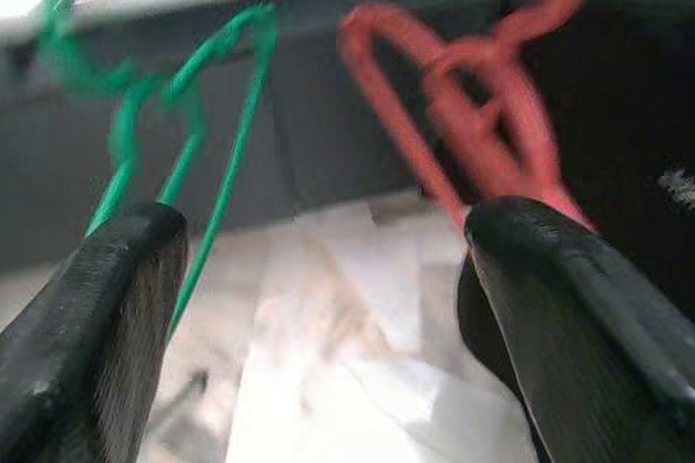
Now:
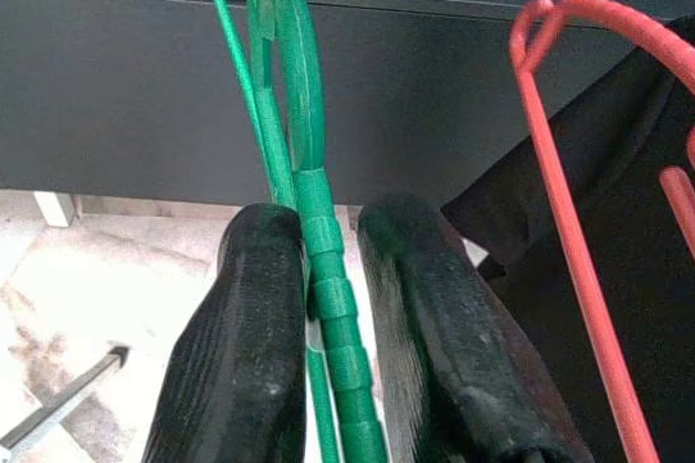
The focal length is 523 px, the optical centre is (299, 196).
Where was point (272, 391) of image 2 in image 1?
on the gripper
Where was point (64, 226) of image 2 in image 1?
hidden
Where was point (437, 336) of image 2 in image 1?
on the gripper
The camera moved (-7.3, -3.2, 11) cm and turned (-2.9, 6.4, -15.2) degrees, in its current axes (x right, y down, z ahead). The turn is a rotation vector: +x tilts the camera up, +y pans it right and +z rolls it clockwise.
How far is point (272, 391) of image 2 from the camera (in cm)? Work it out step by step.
Match in image 1: it moves with the camera, so can't triangulate
Depth ~ 5.6 cm
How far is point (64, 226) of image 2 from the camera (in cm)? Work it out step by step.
Match in image 1: hidden, so can't triangulate
Depth ~ 91.0 cm
